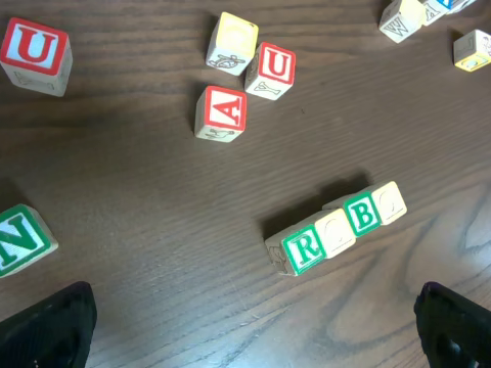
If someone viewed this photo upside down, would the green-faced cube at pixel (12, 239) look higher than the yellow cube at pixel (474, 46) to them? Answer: yes
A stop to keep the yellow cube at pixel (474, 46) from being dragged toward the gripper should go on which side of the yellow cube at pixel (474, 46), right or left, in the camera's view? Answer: left
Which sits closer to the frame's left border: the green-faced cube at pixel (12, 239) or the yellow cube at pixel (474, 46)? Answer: the green-faced cube
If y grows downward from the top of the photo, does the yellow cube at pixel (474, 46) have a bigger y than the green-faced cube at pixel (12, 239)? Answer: no
